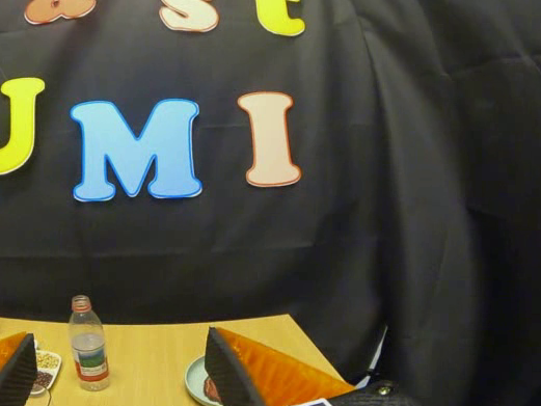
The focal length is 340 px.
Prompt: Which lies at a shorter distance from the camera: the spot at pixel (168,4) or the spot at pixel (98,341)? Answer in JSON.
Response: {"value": "spot at pixel (98,341)"}

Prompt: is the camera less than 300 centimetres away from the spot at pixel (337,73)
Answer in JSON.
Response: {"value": true}

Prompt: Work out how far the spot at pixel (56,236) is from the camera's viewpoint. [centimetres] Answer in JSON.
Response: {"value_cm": 72.2}

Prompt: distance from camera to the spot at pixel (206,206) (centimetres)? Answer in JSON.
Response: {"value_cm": 86.9}

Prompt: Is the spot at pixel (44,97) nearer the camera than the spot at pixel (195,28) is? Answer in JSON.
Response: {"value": true}

